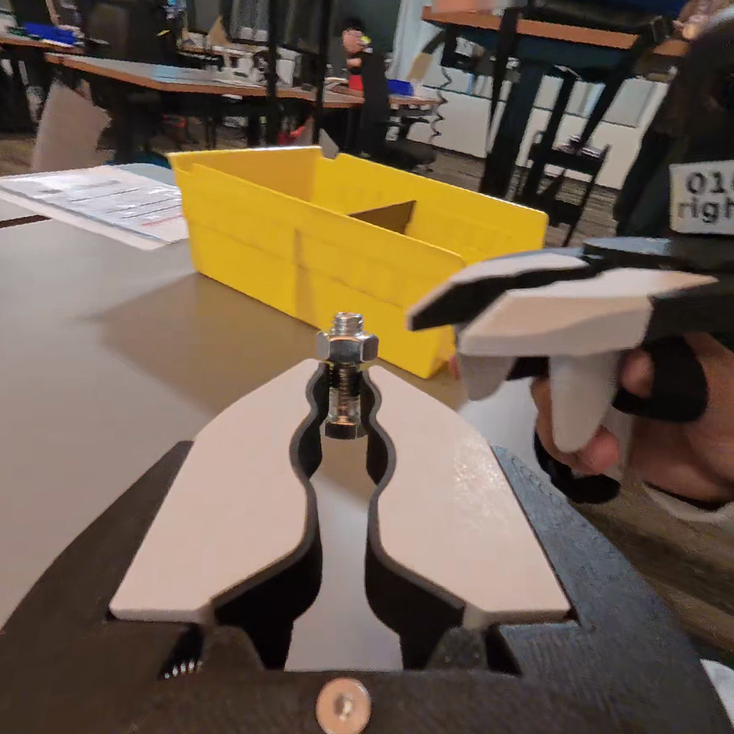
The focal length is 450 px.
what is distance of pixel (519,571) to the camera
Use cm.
Roughly 6.7 centimeters from the viewpoint.
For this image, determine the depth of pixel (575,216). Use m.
I'd say 2.619 meters.
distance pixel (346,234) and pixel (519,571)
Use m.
It comes to 0.291 meters.
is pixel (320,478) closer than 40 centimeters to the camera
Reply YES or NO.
YES
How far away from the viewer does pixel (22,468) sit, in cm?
About 22.3 centimeters from the camera.
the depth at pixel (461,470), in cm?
That's 8.7 centimeters.
